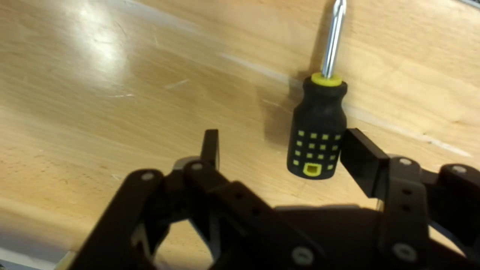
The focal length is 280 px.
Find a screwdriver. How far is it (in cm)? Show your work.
Position in the image: (319, 121)
Opposite edges: (303, 86), (346, 92)
Size in the image = sqrt((346 - 303)^2 + (92 - 86)^2) = 43 px
Actual size ≈ 2.2 cm
Distance = focal length * actual size / size in the image = 280 * 2.2 / 43 = 14.3 cm
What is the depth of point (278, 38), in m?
0.142
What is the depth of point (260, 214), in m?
0.079
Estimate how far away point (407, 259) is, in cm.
6.4
